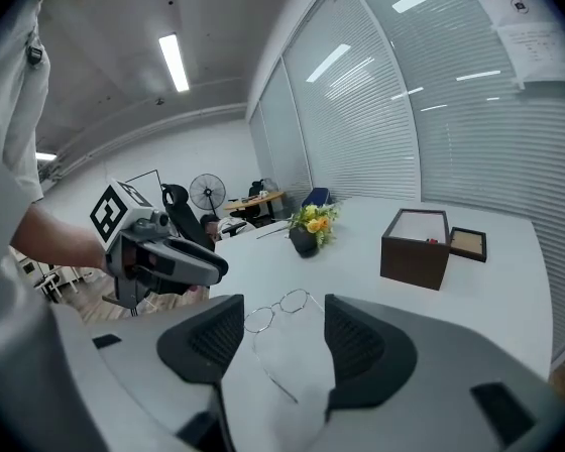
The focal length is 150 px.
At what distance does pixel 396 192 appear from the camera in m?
0.77

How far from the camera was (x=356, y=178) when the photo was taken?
1.03 meters

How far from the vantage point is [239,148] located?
131.84 inches

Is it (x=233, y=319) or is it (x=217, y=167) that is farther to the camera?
(x=217, y=167)

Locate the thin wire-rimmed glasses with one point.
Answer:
(292,299)

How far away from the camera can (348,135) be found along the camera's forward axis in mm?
951

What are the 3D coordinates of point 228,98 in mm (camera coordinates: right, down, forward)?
(-1231, -2893, 2755)

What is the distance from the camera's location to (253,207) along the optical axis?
259.7 cm

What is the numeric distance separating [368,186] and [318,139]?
2.203ft

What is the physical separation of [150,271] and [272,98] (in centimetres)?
244.2

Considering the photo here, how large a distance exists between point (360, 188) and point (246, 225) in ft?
3.48

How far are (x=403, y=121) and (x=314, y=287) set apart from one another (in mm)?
909

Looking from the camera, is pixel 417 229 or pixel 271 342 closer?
pixel 271 342

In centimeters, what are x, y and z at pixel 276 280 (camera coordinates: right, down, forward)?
(-1.4, 14.1, 37.9)

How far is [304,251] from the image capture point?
0.43m

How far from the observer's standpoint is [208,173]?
3.23 m

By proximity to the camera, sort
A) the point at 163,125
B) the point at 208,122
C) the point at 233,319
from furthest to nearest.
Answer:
the point at 208,122, the point at 163,125, the point at 233,319

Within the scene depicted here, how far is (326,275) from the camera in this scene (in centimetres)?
35.2
